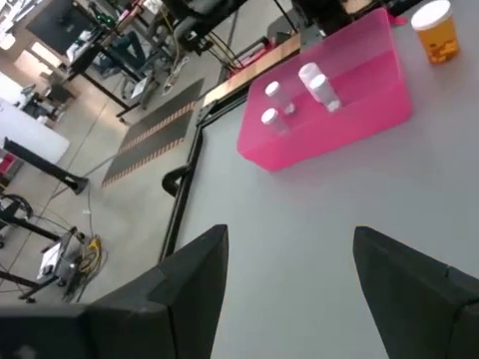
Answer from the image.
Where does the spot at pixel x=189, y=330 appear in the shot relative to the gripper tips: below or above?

below

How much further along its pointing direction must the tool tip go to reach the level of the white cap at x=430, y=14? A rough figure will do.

approx. 0.34 metres

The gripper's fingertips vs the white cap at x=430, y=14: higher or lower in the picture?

lower

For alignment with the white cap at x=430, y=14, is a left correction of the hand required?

no

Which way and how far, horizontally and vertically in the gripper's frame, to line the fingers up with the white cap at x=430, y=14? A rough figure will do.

0.19 metres to the right, 0.12 metres up

